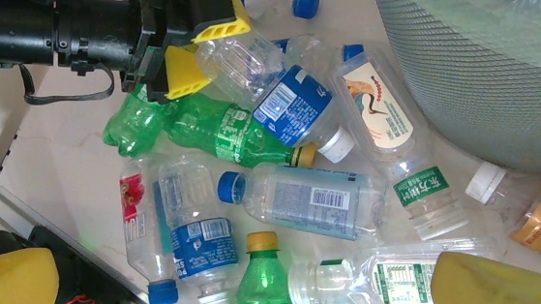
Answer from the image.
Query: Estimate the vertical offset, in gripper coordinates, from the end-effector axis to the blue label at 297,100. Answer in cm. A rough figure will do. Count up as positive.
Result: -5
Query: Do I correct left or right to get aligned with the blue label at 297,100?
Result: right
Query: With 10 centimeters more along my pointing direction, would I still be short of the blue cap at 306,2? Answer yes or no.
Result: Yes.
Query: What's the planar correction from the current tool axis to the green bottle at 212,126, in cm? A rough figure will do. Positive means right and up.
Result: -3, -9
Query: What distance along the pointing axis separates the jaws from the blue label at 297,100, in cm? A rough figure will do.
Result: 23
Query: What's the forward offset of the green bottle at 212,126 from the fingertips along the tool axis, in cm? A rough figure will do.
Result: 28
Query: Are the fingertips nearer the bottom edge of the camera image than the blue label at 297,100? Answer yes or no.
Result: Yes.
